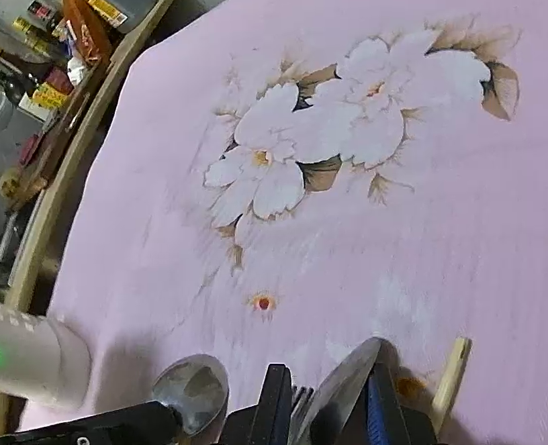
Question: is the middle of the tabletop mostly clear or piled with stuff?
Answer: the middle of the tabletop is mostly clear.

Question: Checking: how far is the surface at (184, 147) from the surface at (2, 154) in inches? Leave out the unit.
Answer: 36.1

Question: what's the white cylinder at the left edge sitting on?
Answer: it's sitting on the pinkish table with the flower print.

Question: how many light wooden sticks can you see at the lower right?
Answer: there's just one light wooden stick.

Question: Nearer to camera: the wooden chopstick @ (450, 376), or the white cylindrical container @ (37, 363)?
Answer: wooden chopstick

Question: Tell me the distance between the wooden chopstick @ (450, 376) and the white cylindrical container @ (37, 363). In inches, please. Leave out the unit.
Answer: 10.7

